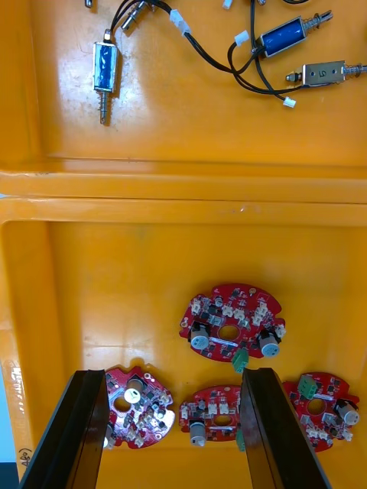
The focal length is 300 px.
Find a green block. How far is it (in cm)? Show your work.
Location: (306, 386)
Opposite edges: (302, 394), (312, 378)
Apparent span = √((312 - 302)² + (394 - 378)²) = 19 px
Physical span ≈ 1.9 cm
Distance = focal length × physical span / apparent span = 300 × 1.9 / 19 = 30.0 cm
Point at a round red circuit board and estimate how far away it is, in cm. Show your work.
Location: (246, 313)
Opposite edges: (181, 329), (274, 316)
Apparent span = √((274 - 181)² + (329 - 316)²) = 94 px
Physical span ≈ 8.5 cm
Distance = focal length × physical span / apparent span = 300 × 8.5 / 94 = 27.1 cm
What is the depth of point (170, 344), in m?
0.29
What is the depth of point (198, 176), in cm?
18.2
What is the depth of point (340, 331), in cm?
28.9
